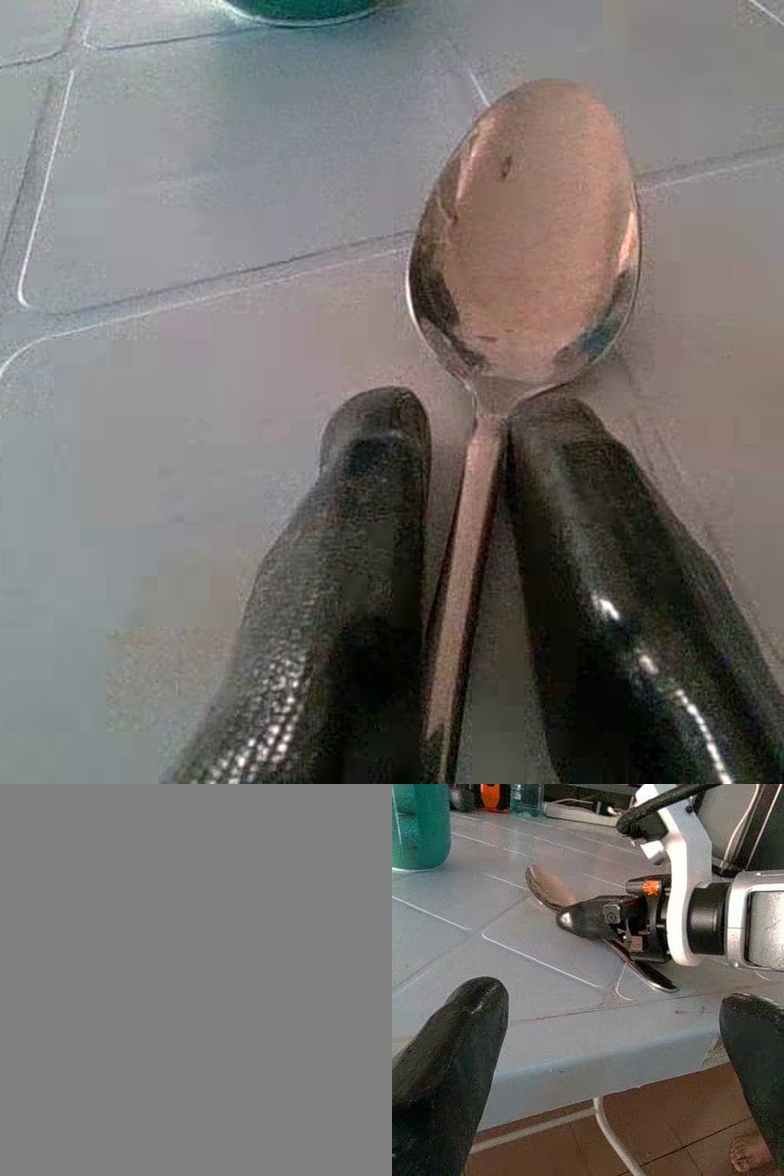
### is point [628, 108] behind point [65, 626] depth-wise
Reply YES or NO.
YES

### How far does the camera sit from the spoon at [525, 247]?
Close to 119 millimetres.

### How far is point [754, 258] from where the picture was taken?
Its depth is about 127 millimetres.

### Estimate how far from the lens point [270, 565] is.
Close to 81 millimetres.

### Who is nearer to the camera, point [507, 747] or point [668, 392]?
That's point [507, 747].

